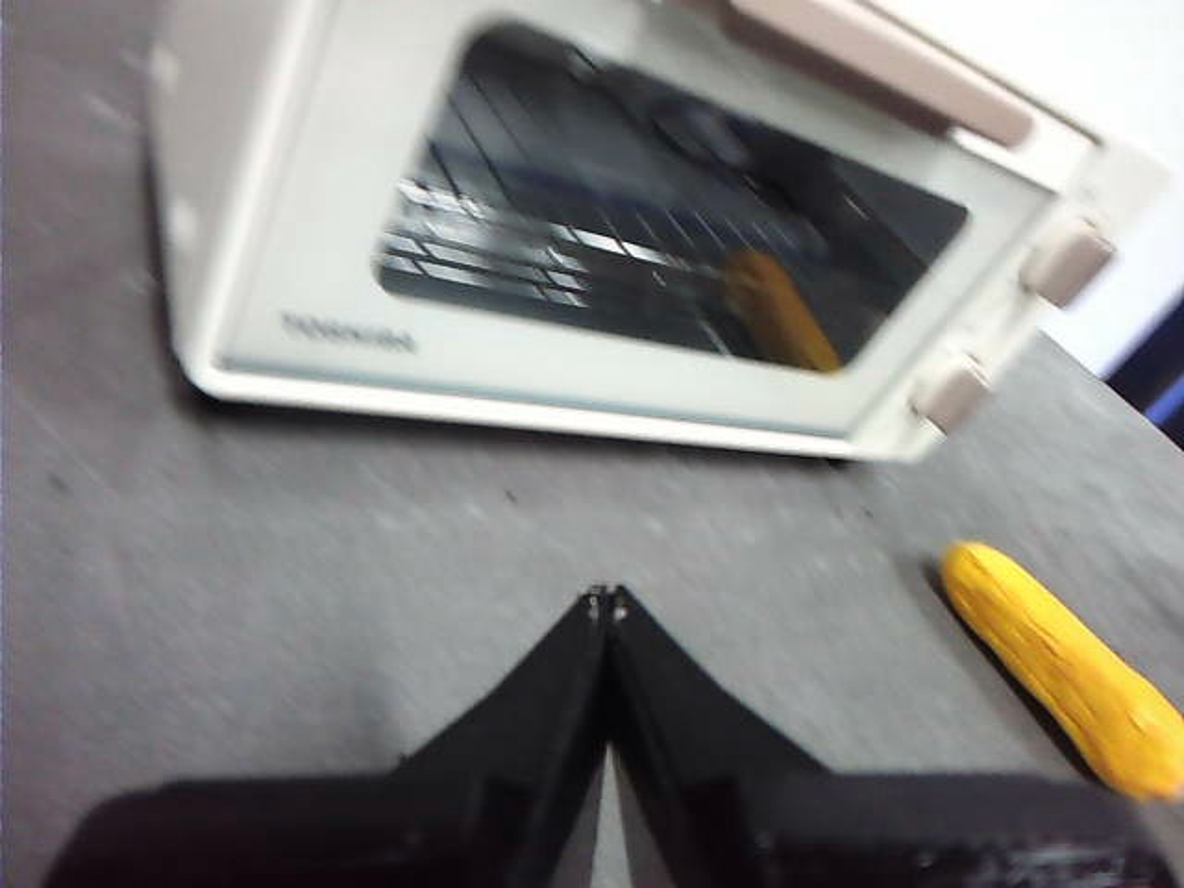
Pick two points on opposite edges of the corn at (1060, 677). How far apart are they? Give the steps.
Real size ≈ 4.1 cm
Edges: (1036, 702), (1100, 638)
Size in the image = sqrt((1100 - 1036)^2 + (702 - 638)^2) = 91 px
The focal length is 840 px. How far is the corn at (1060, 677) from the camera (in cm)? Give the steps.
Distance from the camera = focal length * real size / size in the image = 840 * 4.1 / 91 = 37.8 cm
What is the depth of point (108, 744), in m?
0.188
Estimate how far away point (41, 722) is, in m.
0.185
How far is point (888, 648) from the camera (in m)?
0.359
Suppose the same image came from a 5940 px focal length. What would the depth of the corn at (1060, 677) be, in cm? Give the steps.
Distance from the camera = focal length * real size / size in the image = 5940 * 4.1 / 91 = 267.6 cm
